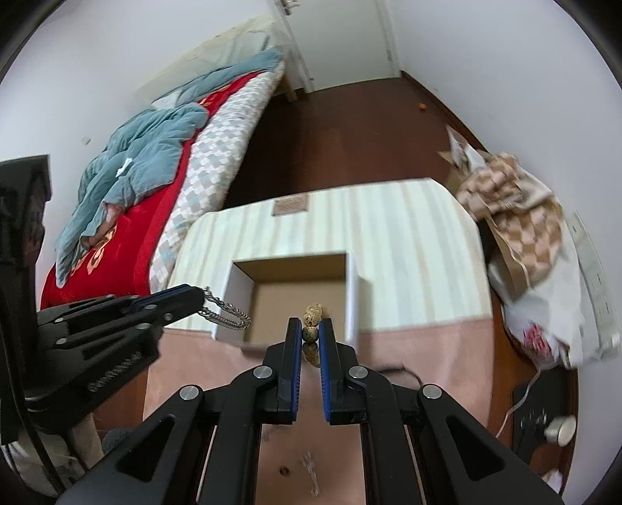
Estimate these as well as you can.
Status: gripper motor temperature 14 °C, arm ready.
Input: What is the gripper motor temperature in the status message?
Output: The gripper motor temperature is 14 °C.
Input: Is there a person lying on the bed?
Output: No, nobody is visible there.
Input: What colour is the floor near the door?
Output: Dark reddish brown
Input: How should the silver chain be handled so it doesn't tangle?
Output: Lift it gently by one end.
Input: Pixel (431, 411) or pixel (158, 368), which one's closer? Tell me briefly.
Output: Pixel (431, 411), by the look of it.
